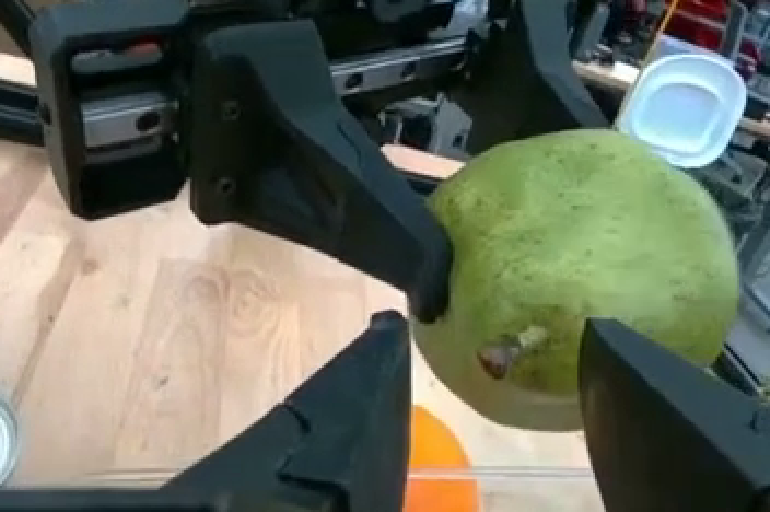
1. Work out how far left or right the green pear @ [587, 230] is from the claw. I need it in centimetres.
Looks like 2.3 cm to the right.
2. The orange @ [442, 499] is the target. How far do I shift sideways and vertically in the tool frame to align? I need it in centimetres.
Move the gripper 0.3 cm to the left and 15.1 cm down.
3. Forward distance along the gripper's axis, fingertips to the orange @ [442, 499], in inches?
5.3 in more.
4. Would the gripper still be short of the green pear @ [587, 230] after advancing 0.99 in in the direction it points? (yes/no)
yes
